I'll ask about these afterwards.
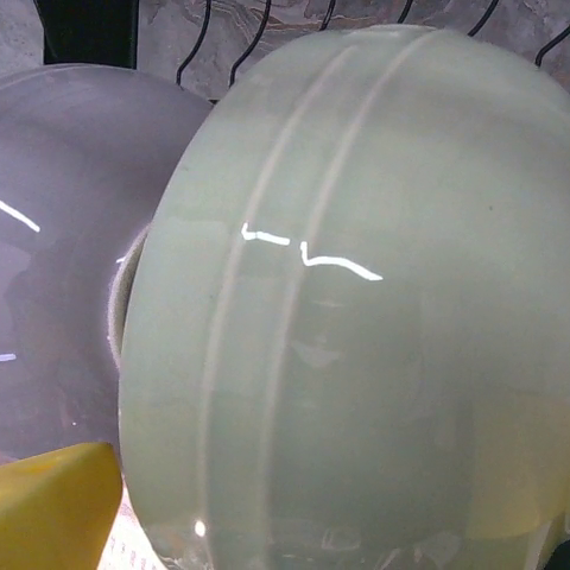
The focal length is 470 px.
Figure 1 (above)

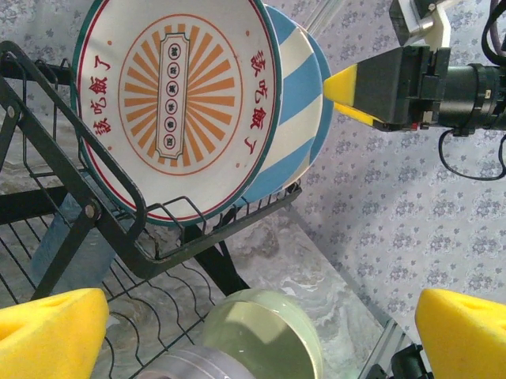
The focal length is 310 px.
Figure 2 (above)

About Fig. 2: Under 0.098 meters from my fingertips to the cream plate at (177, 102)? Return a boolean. false
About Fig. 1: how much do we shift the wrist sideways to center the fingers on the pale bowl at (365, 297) Looks like 0.002 meters right.
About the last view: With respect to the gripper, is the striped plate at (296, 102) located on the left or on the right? right
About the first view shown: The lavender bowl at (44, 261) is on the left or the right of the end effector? The answer is left.
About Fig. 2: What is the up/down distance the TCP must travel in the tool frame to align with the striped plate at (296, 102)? Estimate: 0.023 meters up.
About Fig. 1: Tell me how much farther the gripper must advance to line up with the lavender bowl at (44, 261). Approximately 0.038 meters.
